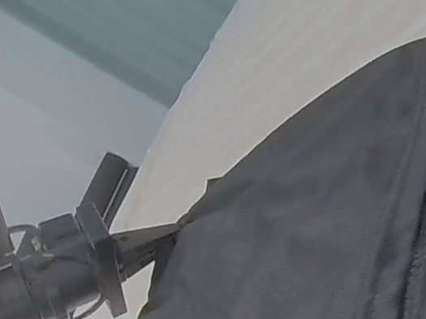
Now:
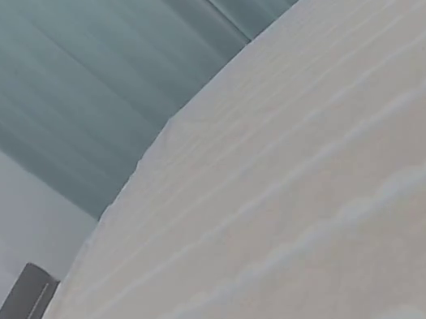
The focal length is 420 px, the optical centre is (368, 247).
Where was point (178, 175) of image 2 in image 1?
[261, 29]
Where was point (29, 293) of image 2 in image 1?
[111, 176]
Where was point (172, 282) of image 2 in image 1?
[271, 80]
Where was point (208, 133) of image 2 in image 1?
out of view
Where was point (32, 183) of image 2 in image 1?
[106, 80]
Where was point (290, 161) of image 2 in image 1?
out of view
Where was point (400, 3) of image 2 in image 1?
out of view
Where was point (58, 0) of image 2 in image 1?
out of view
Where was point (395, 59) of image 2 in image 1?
out of view
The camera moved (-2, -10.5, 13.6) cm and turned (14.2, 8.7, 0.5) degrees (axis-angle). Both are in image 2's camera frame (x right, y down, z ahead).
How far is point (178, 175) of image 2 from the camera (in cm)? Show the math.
In image 1: (261, 29)
Lens distortion: too large to triangulate
Depth by eye ~ 59.1 cm
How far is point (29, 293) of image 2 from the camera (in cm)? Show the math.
In image 1: (111, 176)
Lens distortion: too large to triangulate
Depth by eye ~ 191.5 cm
